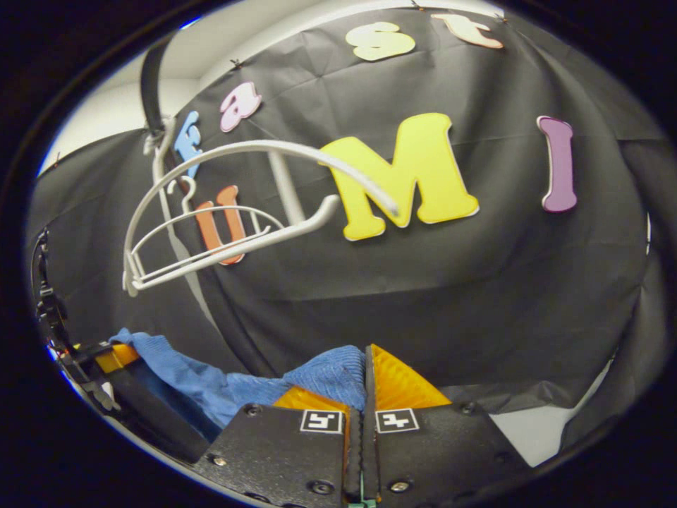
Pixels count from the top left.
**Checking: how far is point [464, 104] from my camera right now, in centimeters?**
Approximately 37 centimeters.

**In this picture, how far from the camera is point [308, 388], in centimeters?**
That's 9 centimeters.

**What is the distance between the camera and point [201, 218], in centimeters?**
Estimated at 81 centimeters.

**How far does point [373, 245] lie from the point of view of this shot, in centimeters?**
Looks like 58 centimeters.

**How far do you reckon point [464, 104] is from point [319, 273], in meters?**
About 0.67 meters, straight-line.

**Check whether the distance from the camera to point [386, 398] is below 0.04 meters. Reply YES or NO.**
NO

